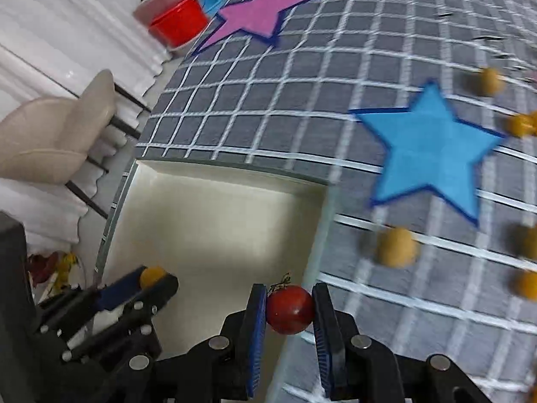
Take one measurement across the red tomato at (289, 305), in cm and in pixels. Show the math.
Actual size ≈ 2.2 cm
Edge pixels: (270, 327), (305, 289)
Apparent size = √((305 - 270)² + (327 - 289)²) = 52 px
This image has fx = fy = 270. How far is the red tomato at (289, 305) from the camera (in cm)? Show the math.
Distance = focal length · actual size / apparent size = 270 · 2.2 / 52 = 11.4 cm
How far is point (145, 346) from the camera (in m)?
0.118
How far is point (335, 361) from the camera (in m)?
0.069
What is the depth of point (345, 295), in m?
0.170
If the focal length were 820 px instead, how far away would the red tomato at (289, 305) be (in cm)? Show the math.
Distance = focal length · actual size / apparent size = 820 · 2.2 / 52 = 34.7 cm
